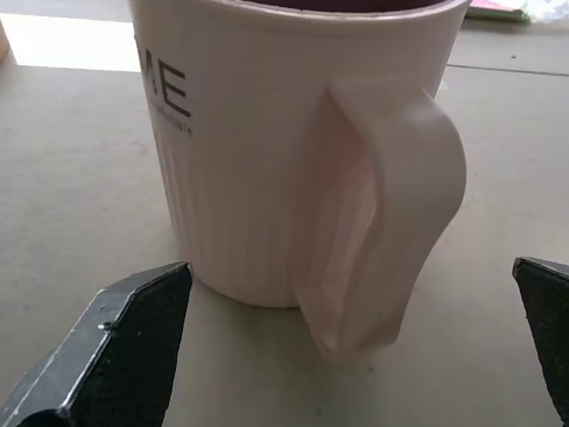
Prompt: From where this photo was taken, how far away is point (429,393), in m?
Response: It's 0.134 m away.

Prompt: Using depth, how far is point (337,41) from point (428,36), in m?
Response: Roughly 0.021 m in a straight line.

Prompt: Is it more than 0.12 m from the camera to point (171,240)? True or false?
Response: true

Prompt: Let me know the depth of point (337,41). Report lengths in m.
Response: I'd say 0.086 m.

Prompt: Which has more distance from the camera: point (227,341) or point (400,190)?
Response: Point (227,341), it's more distant.

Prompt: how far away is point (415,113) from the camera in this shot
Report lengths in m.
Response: Around 0.092 m.

